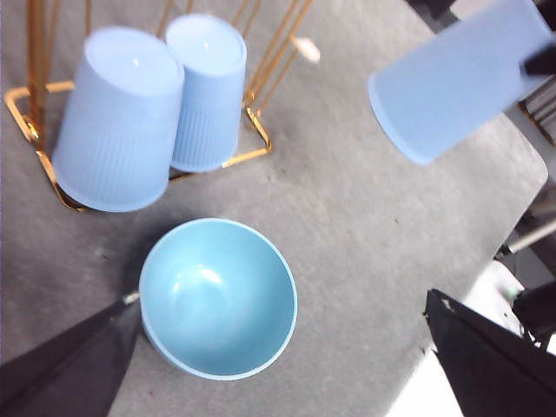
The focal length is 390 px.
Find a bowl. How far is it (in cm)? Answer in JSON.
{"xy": [217, 297], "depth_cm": 33.5}
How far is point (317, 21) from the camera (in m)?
0.673
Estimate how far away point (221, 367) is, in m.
0.285
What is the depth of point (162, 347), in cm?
25.8
